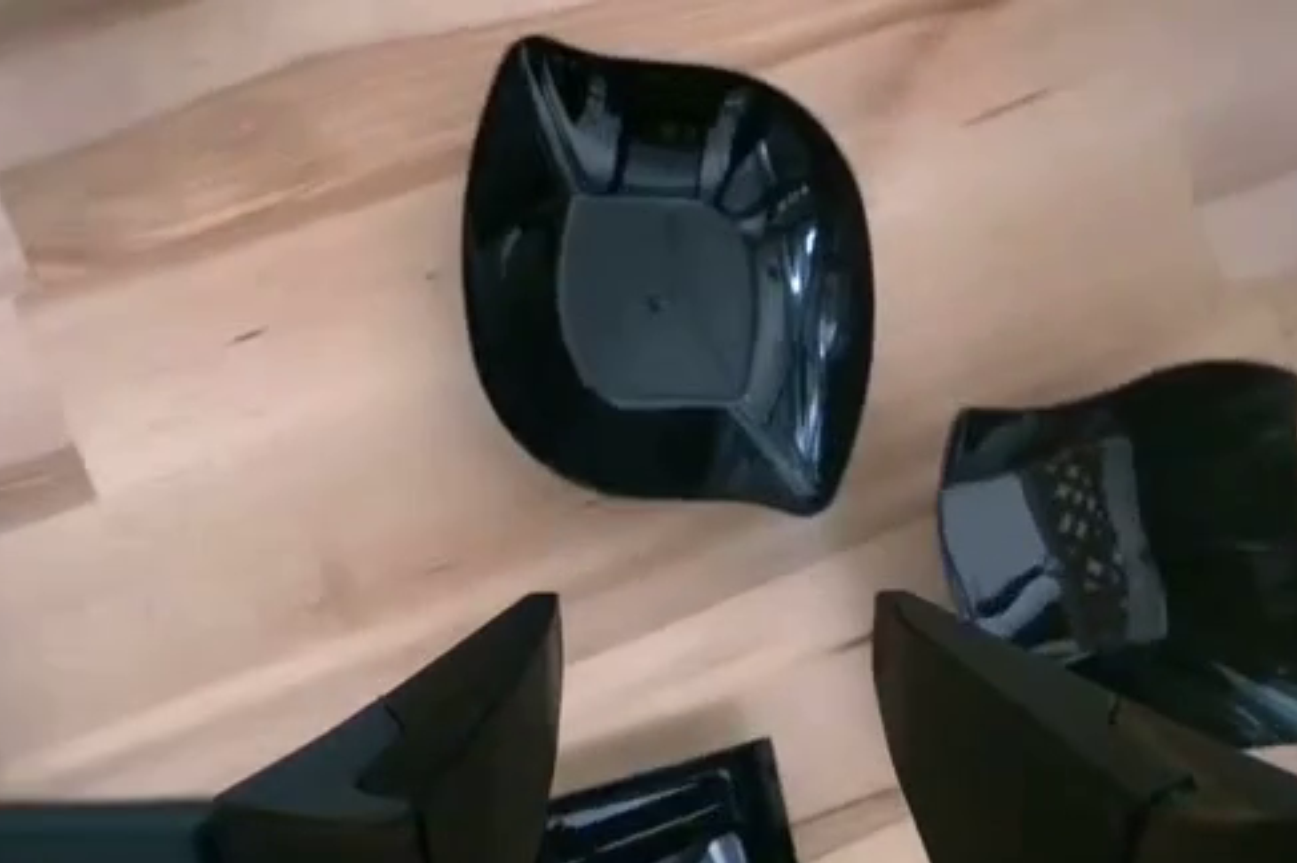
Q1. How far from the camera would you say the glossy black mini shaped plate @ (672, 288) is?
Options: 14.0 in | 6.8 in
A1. 6.8 in

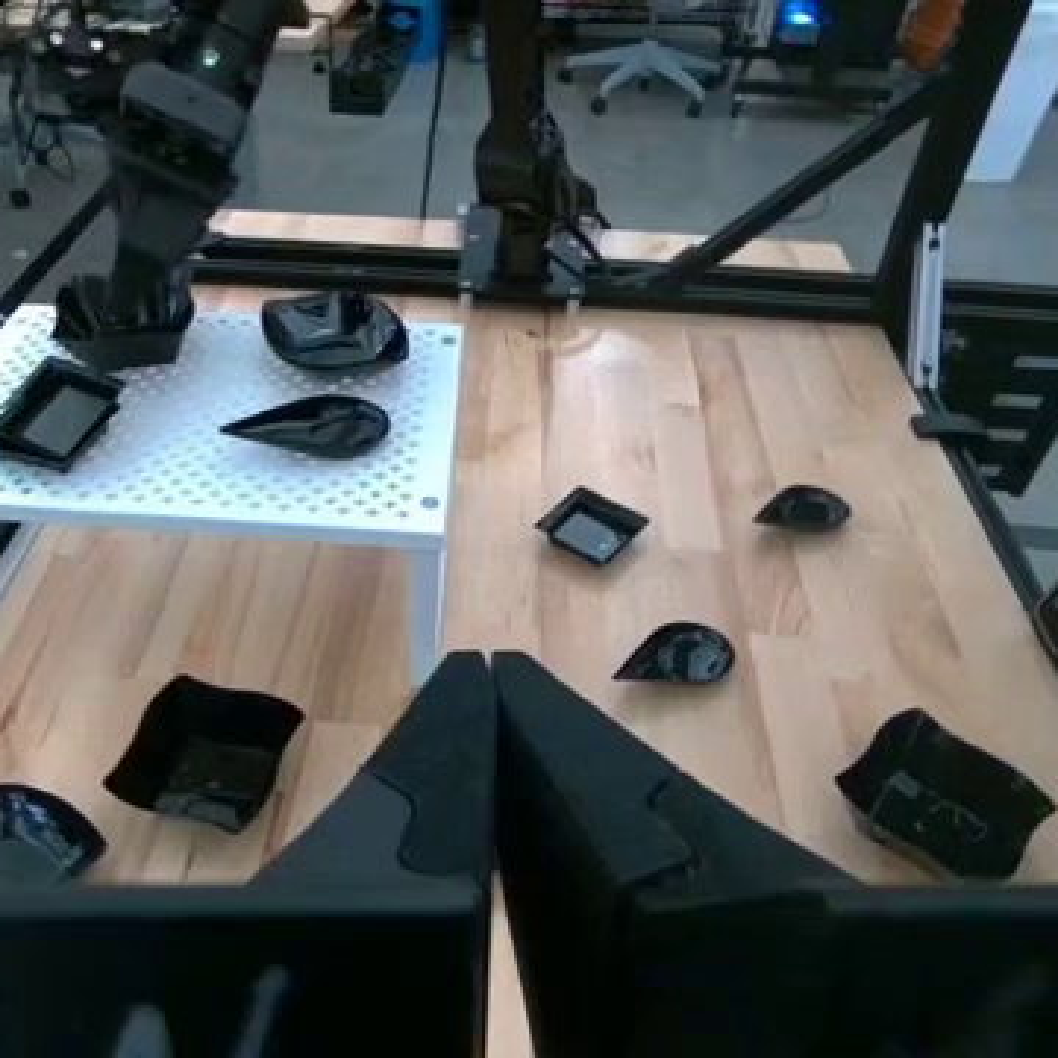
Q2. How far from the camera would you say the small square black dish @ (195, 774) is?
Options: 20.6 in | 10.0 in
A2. 20.6 in

